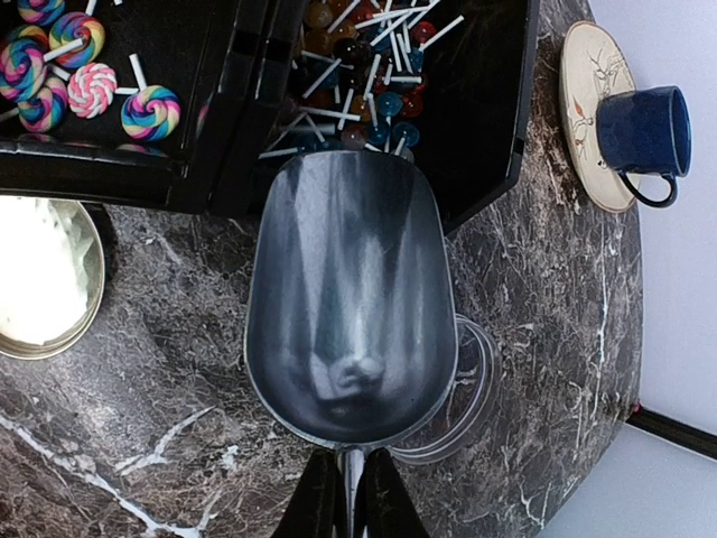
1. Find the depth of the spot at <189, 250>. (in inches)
7.0 in
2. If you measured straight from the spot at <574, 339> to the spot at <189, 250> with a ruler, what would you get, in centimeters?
37.4 cm
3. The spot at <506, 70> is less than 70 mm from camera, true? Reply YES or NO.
NO
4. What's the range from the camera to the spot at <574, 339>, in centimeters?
35.6 cm
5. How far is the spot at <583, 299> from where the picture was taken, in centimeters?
35.4 cm
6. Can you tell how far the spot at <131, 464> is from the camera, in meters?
0.172 m
